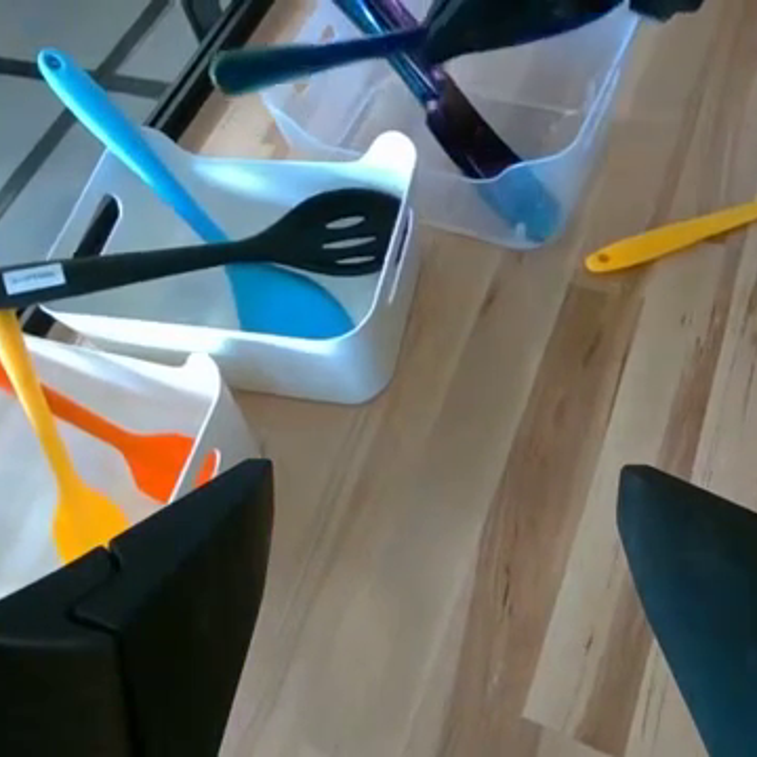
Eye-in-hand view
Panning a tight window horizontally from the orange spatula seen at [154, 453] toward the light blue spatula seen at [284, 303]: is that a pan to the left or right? right
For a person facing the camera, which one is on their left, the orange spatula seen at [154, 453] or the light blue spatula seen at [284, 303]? the light blue spatula
